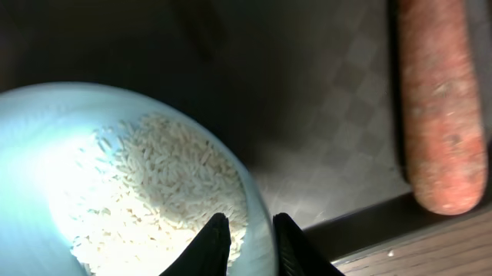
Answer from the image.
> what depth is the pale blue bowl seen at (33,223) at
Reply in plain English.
Around 10.9 cm.
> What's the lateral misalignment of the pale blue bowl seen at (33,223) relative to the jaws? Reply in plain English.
9.4 cm to the left, roughly.
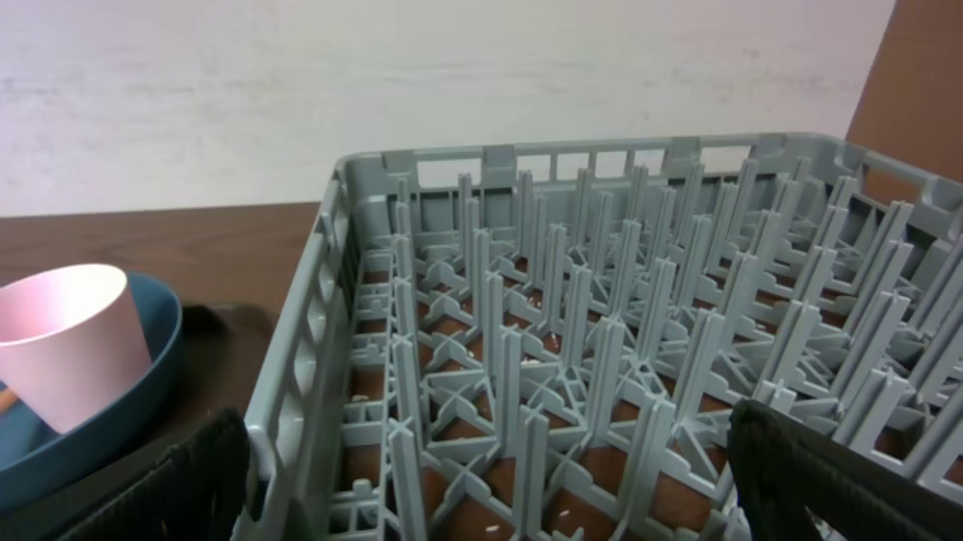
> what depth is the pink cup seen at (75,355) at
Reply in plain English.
Around 25.3 cm.
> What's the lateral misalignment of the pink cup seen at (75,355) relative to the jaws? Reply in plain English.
21.1 cm to the left, roughly.
